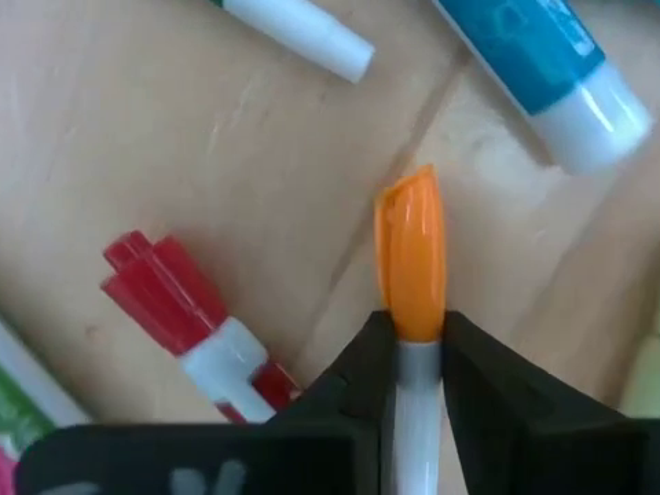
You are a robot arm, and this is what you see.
Between pixel (604, 451) and pixel (373, 362), the one that comes first in depth is pixel (604, 451).
Going straight from the orange-capped marker at (411, 268) to pixel (604, 451) covers 6 cm.
Measured from the camera, the orange-capped marker at (411, 268) is 9 cm away.
The z-distance from the camera to pixel (649, 72) is 9 cm.
From where the picture was taken, pixel (536, 268) is about 11 cm away.
The distance between the lens and pixel (28, 54) is 10 cm.
